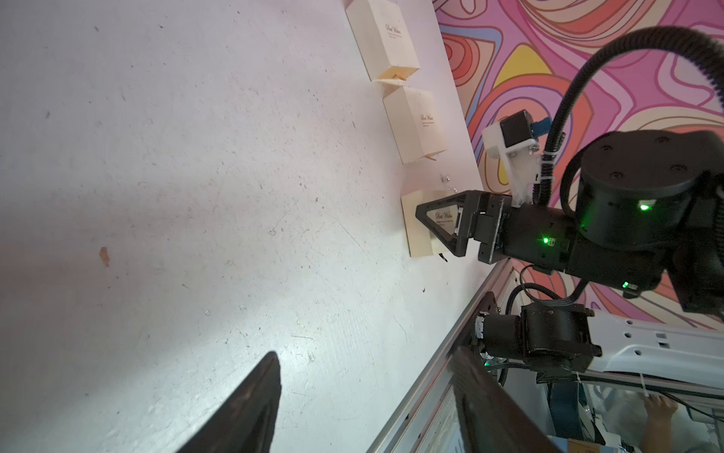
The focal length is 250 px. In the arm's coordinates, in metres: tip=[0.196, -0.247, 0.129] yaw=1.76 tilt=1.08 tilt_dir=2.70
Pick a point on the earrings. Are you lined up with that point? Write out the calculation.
Earrings: at (445, 179)
Going straight down, the gripper lands at: (237, 343)
Gap right in the image ≈ 0.319 m
Gap up in the image ≈ 0.229 m
Image right, in the arm's axes = (cos(yaw), sin(yaw)) = (cos(1.76), sin(1.76)) = (-0.188, 0.982)
Image up, in the arm's axes = (-sin(yaw), cos(yaw)) = (-0.982, -0.188)
Move = gap right × image right + gap up × image up = 0.319 × (-0.188, 0.982) + 0.229 × (-0.982, -0.188) = (-0.285, 0.270) m
Goal = tip + move = (0.196, -0.247) + (-0.285, 0.270) = (-0.089, 0.023) m
Length of the move = √((-0.285)² + 0.270²) = 0.393 m
Lined up (within 0.02 m)? 0.393 ≥ 0.02, so no
